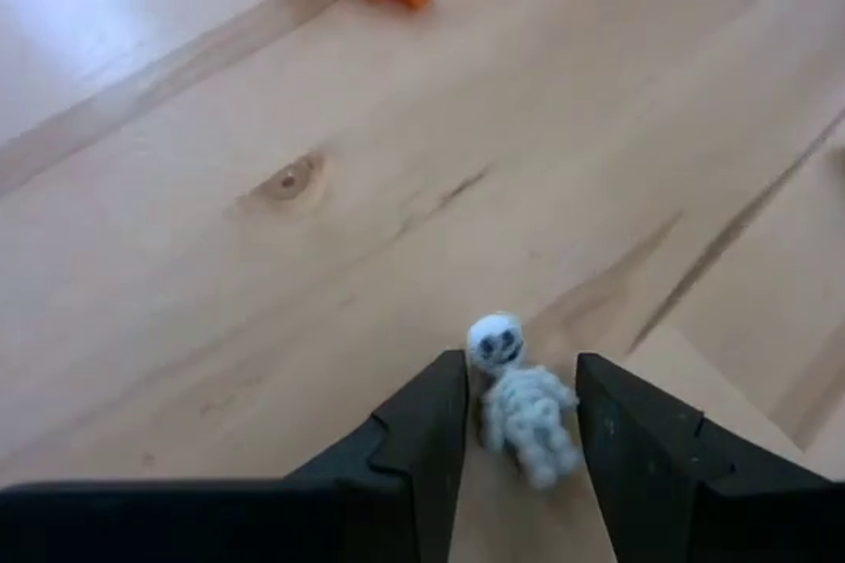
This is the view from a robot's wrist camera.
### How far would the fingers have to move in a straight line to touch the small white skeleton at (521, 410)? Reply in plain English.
Close to 0.01 m.

